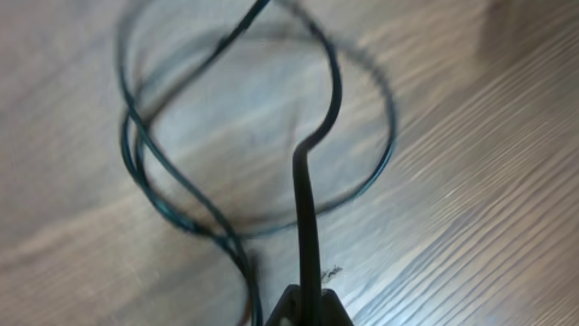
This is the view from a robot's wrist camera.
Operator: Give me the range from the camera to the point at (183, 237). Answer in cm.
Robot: 28.5
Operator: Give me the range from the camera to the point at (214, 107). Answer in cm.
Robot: 28.3
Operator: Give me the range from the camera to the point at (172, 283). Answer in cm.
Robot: 28.6
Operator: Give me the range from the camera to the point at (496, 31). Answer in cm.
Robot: 30.7
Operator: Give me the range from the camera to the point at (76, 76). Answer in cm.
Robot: 27.0
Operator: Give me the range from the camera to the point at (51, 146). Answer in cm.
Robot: 27.1
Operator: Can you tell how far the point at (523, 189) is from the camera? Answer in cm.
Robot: 31.8
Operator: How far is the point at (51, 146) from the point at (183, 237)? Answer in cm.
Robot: 10.6
